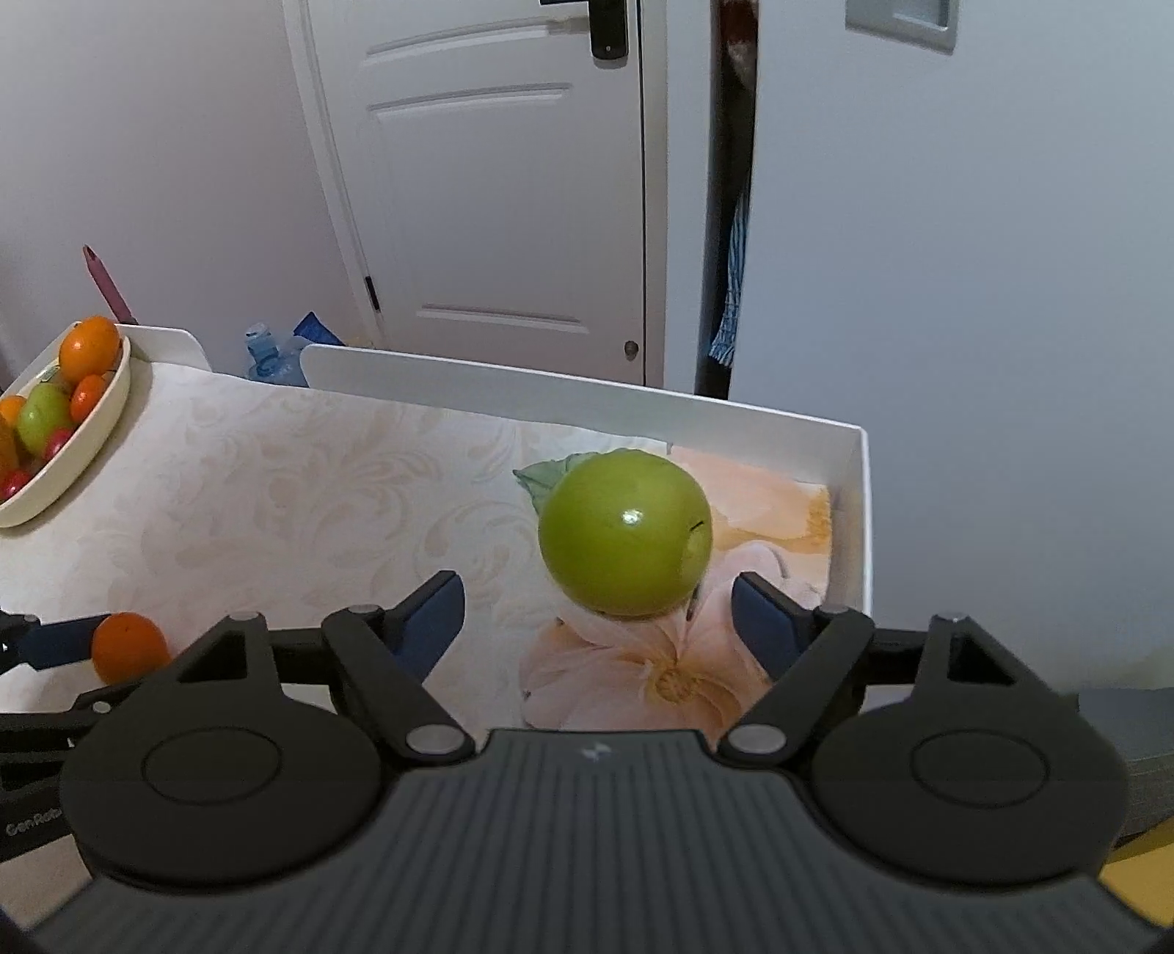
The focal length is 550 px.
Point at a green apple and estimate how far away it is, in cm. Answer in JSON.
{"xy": [625, 531], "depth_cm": 15.2}
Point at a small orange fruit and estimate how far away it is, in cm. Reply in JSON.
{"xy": [144, 650], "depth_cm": 14.3}
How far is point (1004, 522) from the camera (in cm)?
28.5
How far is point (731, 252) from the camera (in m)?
0.236
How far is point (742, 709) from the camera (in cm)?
15.2
